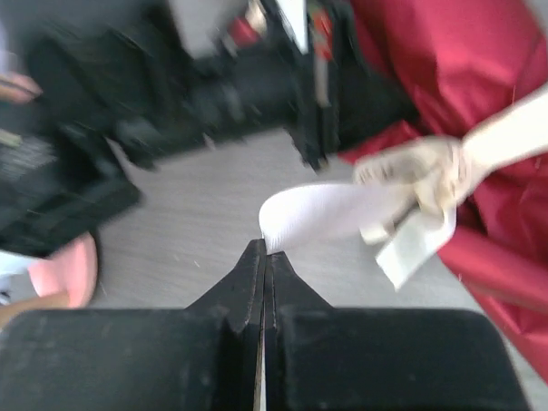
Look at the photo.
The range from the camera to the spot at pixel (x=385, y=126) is 10 in.
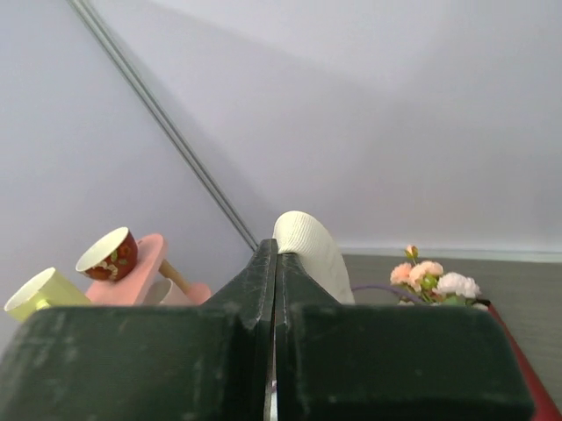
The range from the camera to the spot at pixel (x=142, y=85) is 37 in.
